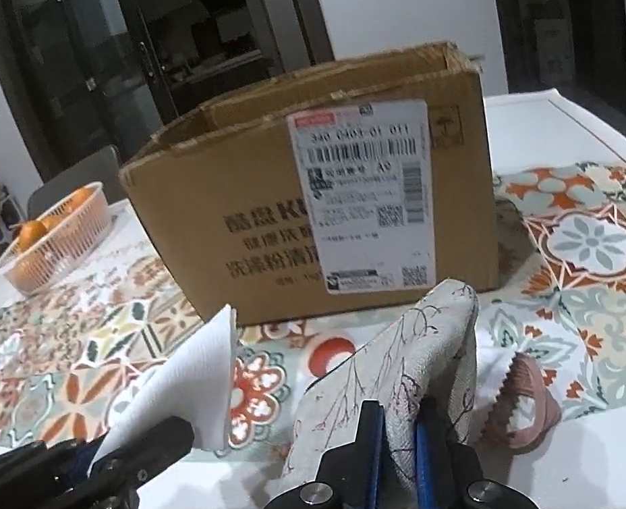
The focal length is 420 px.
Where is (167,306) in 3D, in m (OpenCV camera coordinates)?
(-0.147, 0.048, 0.399)

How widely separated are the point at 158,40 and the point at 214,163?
13.290 ft

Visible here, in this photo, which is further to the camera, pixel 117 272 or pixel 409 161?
pixel 117 272

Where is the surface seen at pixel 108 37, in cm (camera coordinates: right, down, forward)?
(-93.9, -95.7, 149.6)

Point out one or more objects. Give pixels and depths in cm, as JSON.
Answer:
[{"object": "grey floral pouch", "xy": [390, 377], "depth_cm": 11.7}]

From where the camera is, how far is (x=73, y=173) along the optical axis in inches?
35.04

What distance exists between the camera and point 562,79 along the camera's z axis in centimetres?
282.4

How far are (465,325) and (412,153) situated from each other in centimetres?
12.2

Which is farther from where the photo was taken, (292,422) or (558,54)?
(558,54)

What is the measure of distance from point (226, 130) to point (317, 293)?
127 mm

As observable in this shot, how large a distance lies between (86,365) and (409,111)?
0.375m

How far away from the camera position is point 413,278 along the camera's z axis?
26.6 centimetres

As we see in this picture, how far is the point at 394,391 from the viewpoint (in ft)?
0.360

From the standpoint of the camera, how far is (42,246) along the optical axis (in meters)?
0.569

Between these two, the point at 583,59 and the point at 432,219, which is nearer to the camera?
the point at 432,219

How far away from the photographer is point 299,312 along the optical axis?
303 mm

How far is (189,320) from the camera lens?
1.192 ft

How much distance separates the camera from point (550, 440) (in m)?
0.167
